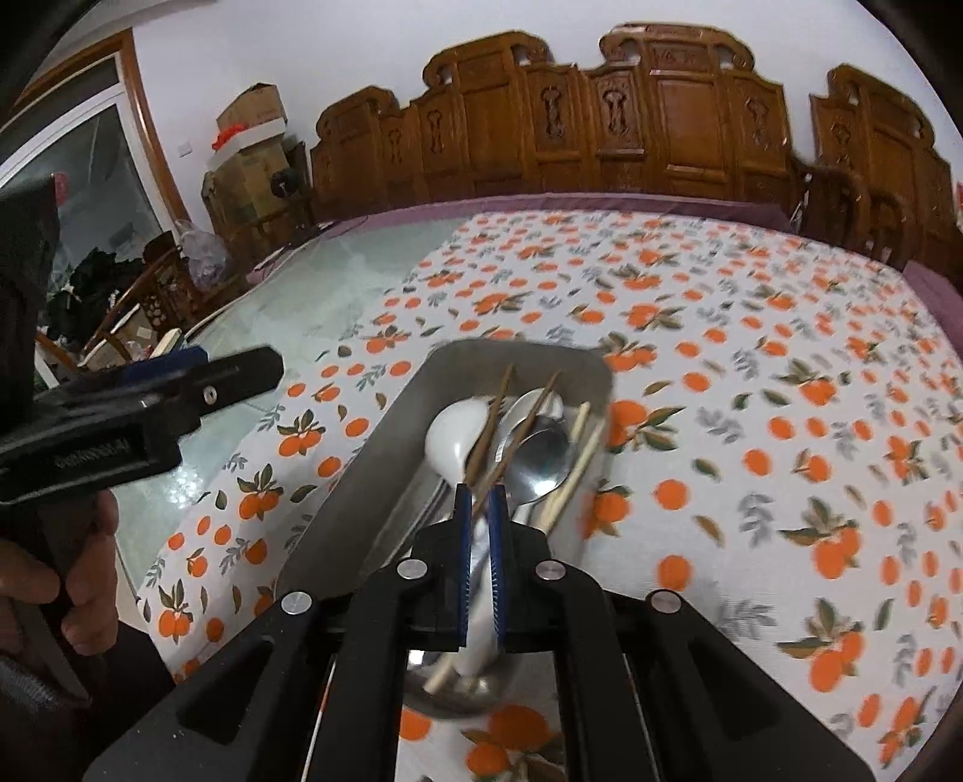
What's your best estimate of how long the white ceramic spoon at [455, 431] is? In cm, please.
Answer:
5.1cm, roughly.
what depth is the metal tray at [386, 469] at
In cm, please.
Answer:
About 21.7cm.
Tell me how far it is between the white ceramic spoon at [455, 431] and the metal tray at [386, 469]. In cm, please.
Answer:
The distance is about 4.8cm.
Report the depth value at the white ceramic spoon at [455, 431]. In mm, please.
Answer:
Its depth is about 223mm.
